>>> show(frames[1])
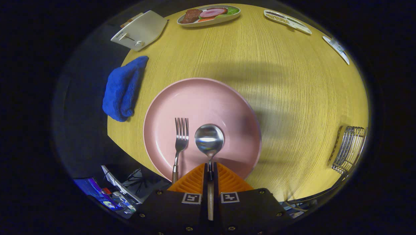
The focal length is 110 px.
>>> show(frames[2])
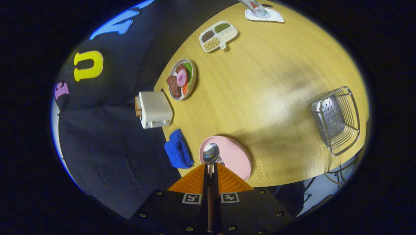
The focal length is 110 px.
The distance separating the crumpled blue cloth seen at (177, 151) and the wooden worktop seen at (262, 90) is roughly 40.2 cm.
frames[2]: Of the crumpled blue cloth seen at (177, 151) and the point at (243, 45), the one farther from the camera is the crumpled blue cloth seen at (177, 151).
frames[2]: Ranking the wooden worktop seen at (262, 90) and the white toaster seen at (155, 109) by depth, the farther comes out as the white toaster.
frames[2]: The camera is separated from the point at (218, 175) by 10.3 cm.
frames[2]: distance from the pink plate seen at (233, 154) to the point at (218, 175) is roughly 21.1 cm
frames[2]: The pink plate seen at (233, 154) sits 29.7 cm from the camera.
